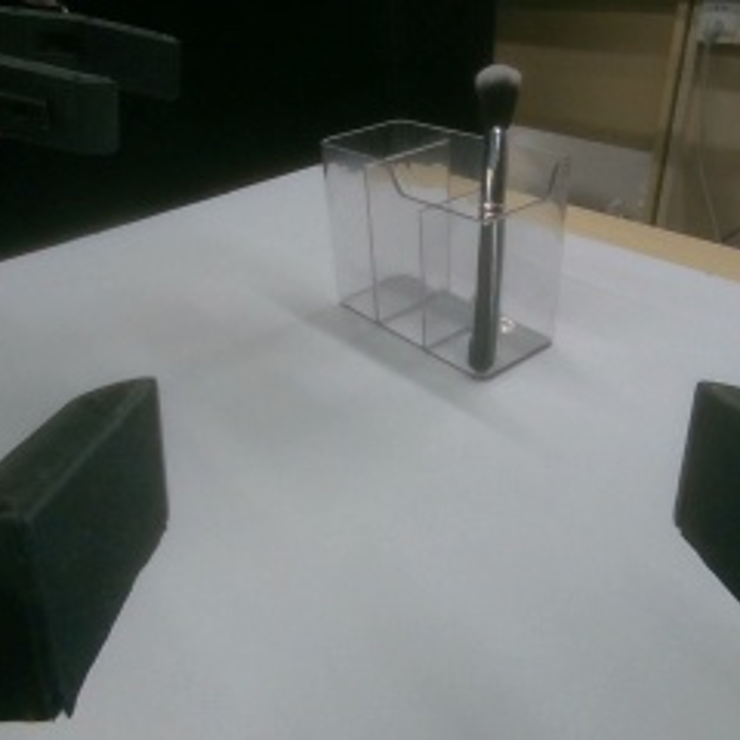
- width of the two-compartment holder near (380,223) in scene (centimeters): 12.8
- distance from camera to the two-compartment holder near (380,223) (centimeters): 35.4
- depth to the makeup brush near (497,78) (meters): 0.328
